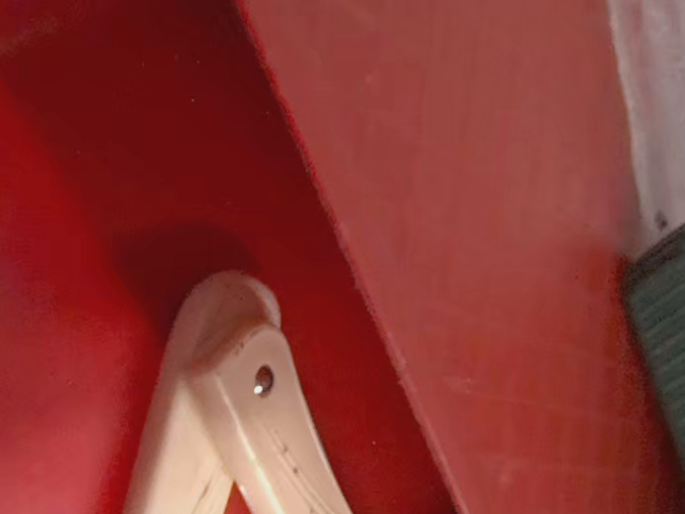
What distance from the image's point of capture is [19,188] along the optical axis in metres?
0.100

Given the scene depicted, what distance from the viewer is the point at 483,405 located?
9.9 centimetres

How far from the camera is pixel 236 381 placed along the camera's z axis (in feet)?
0.385

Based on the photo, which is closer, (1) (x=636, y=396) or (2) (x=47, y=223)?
(2) (x=47, y=223)

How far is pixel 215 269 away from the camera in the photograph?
0.127m

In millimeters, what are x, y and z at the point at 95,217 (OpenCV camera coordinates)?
(-42, -6, 110)

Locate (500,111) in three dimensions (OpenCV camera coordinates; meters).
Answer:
(0.023, -0.020, 0.103)

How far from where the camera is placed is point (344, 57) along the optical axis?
3.05 inches

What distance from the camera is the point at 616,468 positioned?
0.437 ft

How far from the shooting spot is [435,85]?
9.1 centimetres

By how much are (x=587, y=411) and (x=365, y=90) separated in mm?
76

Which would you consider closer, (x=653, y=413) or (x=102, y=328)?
(x=102, y=328)

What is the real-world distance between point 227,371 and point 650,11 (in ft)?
0.339

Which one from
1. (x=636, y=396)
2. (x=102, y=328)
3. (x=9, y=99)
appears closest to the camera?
(x=9, y=99)

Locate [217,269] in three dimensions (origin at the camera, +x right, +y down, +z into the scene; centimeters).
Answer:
(-2.5, 0.3, 12.7)

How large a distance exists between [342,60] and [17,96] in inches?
2.07

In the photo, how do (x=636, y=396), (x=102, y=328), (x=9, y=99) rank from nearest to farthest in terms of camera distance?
(x=9, y=99), (x=102, y=328), (x=636, y=396)

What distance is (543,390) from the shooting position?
0.113 metres

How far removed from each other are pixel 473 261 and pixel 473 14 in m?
0.033

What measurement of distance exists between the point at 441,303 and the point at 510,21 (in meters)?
0.042

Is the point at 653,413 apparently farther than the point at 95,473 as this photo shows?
Yes

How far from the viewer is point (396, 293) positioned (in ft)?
0.274
